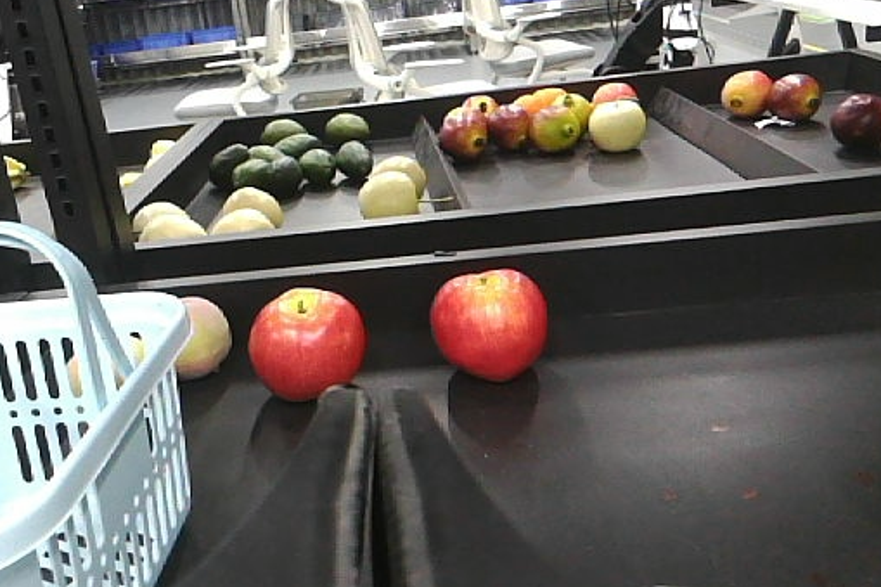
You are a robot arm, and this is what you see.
If the brighter red apple at (490, 312) tows the dark red apple at (861, 122) behind it, which way is the pair heading in the image, left or right? Left
Of the right or left border of the picture, which does the dark red apple at (861, 122) sit nearer to? Right
If the rule is 'grab the dark red apple at (861, 122) unless it is closer to the camera than the brighter red apple at (490, 312)', should the dark red apple at (861, 122) be grabbed? Yes
